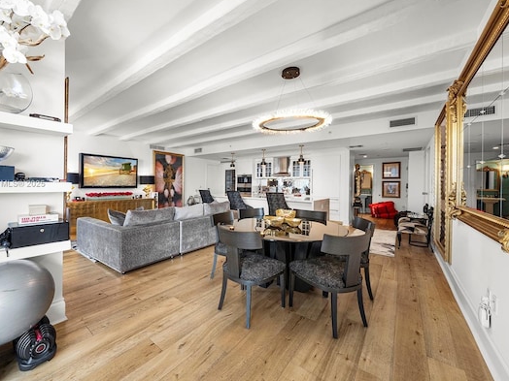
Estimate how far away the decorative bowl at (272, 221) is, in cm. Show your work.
Endpoints: (263, 219), (283, 220)
Real size ~ 24.2 cm
Size in pixels = sqrt((283 - 263)**2 + (220 - 219)**2) = 20 px
Focal length ~ 220 px
Distance = focal length * real size / size in pixels = 220 * 24.2 / 20 = 266.2 cm
